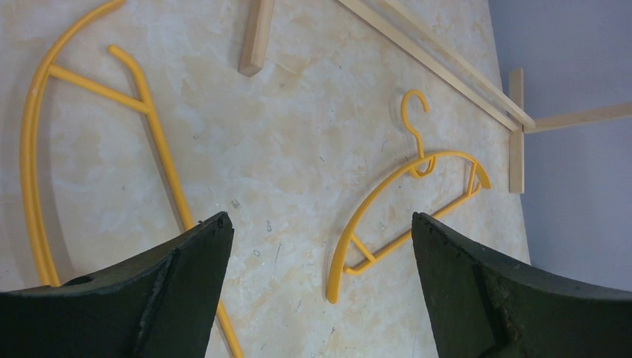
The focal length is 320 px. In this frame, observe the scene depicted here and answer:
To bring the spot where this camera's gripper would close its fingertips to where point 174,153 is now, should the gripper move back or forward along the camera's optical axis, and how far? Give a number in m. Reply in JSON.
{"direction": "forward", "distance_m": 0.094}

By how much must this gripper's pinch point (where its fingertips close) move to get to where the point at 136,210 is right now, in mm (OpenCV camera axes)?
(-129, 3, 74)

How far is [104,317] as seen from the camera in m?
0.062

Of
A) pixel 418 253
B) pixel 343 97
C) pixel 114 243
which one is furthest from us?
pixel 343 97

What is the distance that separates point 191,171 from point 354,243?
0.189 metres

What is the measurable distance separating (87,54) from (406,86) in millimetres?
359

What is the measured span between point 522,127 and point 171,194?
678mm

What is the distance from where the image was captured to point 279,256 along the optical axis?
294mm

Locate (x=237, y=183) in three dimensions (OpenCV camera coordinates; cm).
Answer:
(-7.1, 0.3, 27.3)

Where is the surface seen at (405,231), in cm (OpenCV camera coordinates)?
(10.8, 6.8, 41.6)

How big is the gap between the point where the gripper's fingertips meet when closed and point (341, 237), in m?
0.187

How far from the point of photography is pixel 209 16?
10.55 inches

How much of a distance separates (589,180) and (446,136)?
1.237 feet

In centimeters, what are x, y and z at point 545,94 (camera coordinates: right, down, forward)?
(47.2, -17.8, 66.9)

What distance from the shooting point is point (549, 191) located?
69.4cm

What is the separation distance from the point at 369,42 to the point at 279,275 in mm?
294

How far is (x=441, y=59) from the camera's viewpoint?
489mm

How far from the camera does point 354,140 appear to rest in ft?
1.208

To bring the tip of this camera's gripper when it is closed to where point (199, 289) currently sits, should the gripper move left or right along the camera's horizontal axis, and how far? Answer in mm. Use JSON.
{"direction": "left", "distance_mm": 42}

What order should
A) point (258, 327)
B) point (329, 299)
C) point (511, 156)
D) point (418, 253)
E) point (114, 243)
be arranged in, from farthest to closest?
point (511, 156) → point (329, 299) → point (258, 327) → point (114, 243) → point (418, 253)

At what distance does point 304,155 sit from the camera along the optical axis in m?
0.321

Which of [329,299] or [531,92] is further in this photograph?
[531,92]

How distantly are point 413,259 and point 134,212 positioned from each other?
0.331m

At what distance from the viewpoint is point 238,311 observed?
0.868ft

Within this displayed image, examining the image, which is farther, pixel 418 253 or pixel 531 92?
pixel 531 92

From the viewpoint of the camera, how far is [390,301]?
38.6 cm

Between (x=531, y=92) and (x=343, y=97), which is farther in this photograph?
(x=531, y=92)
